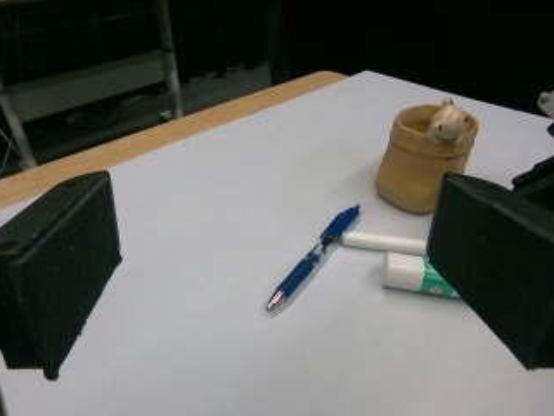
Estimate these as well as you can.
Prompt: Which is further off, pixel [264, 40] or pixel [504, 262]?
A. pixel [264, 40] B. pixel [504, 262]
Response: A. pixel [264, 40]

Prompt: I'm wondering how far pixel [253, 331] is from pixel [425, 219].
A. 11 cm B. 37 cm C. 20 cm D. 69 cm
Response: C. 20 cm

Prompt: Distance from camera: which is greater, pixel [225, 91] or pixel [253, 331]?
A. pixel [225, 91] B. pixel [253, 331]
Response: A. pixel [225, 91]

Prompt: dist pixel [210, 80] to pixel [302, 91]?
A. 633 cm B. 361 cm C. 206 cm
Response: C. 206 cm

Prompt: How far off is pixel [302, 91] from whoever took this picture?
A. 20 cm B. 37 cm C. 123 cm D. 67 cm
Response: D. 67 cm

Prompt: Distance of pixel [210, 80] from the lens?
A. 60 cm B. 255 cm C. 124 cm D. 526 cm
Response: B. 255 cm

